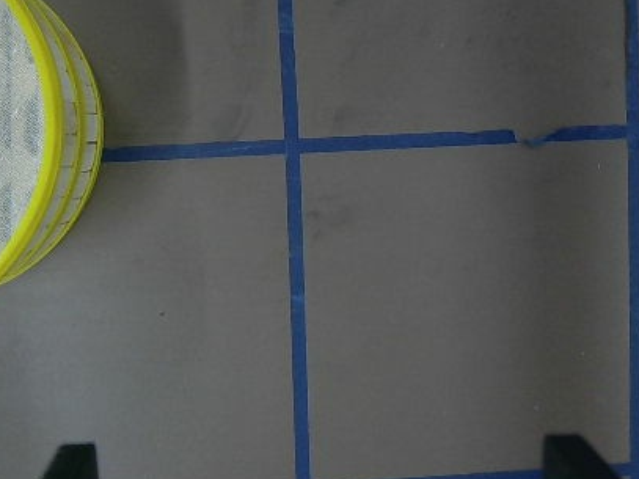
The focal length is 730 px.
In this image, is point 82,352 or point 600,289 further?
point 600,289

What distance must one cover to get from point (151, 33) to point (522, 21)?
0.251 metres

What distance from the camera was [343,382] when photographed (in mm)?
513

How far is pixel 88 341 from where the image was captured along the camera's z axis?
0.487m

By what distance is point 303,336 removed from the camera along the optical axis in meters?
0.505

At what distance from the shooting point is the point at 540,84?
1.647 ft

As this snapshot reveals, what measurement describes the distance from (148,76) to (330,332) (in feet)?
0.699

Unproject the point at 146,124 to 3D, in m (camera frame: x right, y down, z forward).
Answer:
(-0.115, -0.076, 0.472)

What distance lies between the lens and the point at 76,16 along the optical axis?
1.500ft

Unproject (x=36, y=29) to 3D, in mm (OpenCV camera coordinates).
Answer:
(-139, -103, 341)

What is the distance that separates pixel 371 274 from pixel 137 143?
0.596ft

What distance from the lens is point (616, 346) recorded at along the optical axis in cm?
53.4

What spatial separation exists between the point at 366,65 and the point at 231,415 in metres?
0.256

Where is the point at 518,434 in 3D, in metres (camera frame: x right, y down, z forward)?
(0.139, 0.136, 0.534)

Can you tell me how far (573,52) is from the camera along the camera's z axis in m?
0.502

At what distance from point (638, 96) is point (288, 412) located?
1.068 ft

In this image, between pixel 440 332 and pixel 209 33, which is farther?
pixel 440 332

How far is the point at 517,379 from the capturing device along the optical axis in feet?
1.733

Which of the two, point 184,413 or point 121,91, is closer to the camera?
point 121,91

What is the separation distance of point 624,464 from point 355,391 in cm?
20.1

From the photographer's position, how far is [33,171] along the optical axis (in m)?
0.383
